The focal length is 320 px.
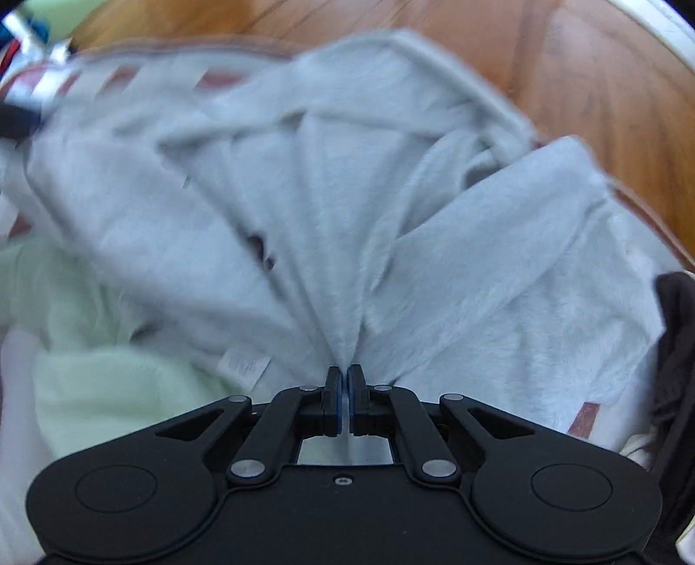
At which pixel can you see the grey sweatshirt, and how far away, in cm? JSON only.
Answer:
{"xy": [329, 208], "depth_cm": 16.0}

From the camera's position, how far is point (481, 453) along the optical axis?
0.198 feet

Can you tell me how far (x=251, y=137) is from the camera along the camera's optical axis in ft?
0.59

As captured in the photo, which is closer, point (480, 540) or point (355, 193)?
point (480, 540)

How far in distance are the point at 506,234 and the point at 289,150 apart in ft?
0.43

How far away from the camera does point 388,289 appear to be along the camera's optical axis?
0.15 m

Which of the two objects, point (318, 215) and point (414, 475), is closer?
point (414, 475)

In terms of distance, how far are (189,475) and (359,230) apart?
0.437 ft

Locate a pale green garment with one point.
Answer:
(108, 383)

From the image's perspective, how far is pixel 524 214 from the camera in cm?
15.8

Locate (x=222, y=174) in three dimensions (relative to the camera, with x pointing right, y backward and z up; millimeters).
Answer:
(-72, -171, 74)

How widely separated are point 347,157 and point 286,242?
0.203ft

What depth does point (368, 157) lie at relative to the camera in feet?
0.57

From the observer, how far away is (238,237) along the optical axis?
16.1 cm

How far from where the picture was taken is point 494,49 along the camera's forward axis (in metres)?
0.31

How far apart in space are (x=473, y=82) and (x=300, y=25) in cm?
31.8

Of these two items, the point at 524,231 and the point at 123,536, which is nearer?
the point at 123,536

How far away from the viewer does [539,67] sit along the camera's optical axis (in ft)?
0.98

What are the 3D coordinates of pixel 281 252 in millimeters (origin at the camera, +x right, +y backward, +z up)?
(-31, -156, 24)
